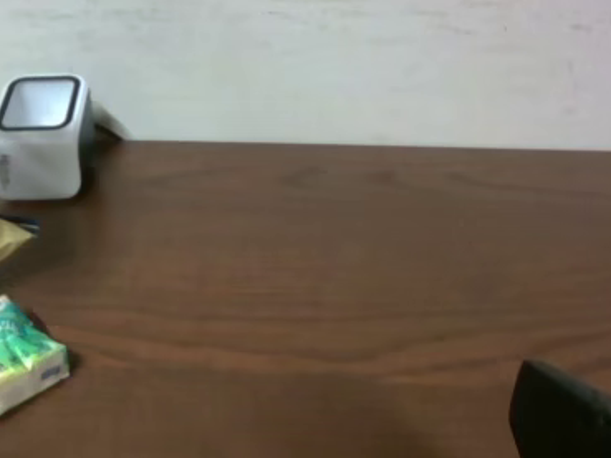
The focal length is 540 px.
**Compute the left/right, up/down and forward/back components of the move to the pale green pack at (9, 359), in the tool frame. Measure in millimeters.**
left 119; down 116; forward 161

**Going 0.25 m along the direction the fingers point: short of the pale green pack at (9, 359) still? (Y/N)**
N

